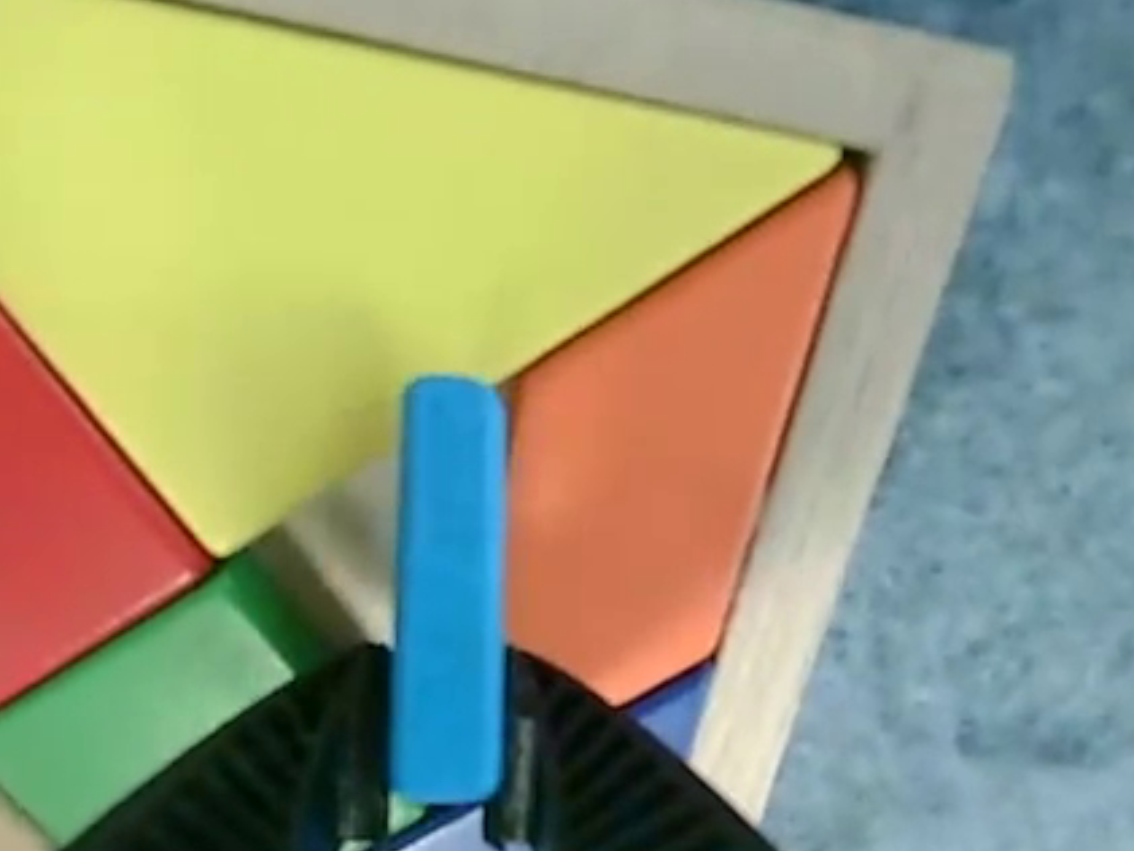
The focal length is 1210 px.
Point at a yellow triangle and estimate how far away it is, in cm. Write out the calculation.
Position in the image: (241, 222)
Edge pixels: (166, 495), (267, 24)
Apparent size = √((267 − 166)² + (495 − 24)²) = 482 px
Actual size ≈ 4.4 cm
Distance = focal length × actual size / apparent size = 1210 × 4.4 / 482 = 11.0 cm
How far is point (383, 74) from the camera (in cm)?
10.3
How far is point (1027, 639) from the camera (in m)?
0.134
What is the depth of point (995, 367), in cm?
12.2
